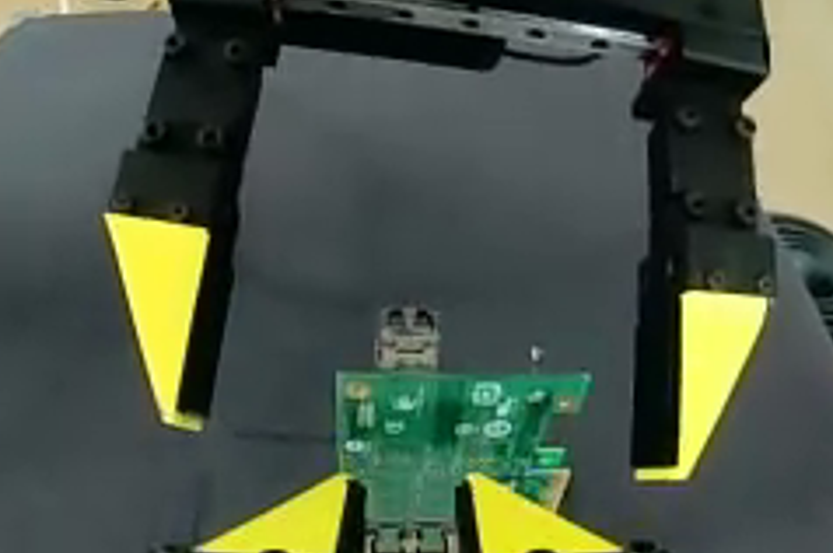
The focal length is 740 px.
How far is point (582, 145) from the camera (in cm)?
55.3
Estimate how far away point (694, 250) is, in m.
0.136
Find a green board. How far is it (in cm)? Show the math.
Pixel: (418, 432)
Opposite edges: (341, 446), (558, 446)
Size in the image = 558 − 341 = 217 px
Actual size ≈ 6.2 cm
Depth = focal length × actual size ÷ size in the image = 740 × 6.2 ÷ 217 = 21.1 cm
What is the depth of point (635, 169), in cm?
53.2
